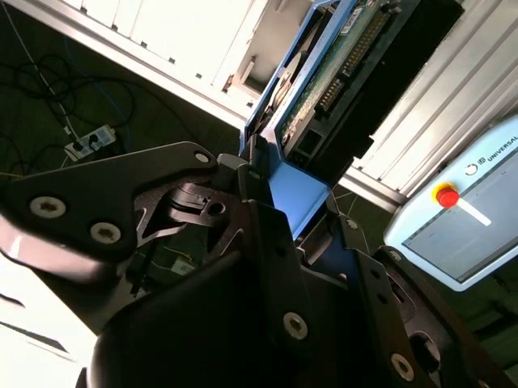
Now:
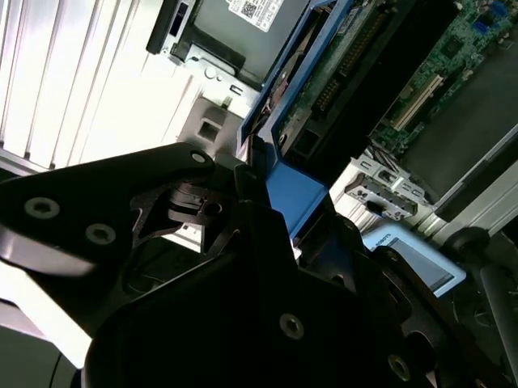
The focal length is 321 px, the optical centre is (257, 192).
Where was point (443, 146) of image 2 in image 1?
out of view
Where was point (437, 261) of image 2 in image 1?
out of view
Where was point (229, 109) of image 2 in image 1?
out of view
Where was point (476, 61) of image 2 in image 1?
out of view
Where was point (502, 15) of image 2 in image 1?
out of view
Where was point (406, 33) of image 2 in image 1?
moved
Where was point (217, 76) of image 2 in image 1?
out of view
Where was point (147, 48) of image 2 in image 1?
out of view
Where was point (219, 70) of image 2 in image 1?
out of view
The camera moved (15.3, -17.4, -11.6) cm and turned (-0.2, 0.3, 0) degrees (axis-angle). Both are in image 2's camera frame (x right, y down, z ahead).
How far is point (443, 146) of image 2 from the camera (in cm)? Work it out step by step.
Match in image 1: out of view, so can't triangulate
Depth ≈ 40.9 cm
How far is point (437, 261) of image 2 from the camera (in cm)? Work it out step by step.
Match in image 1: out of view, so can't triangulate
Depth ≈ 57.4 cm
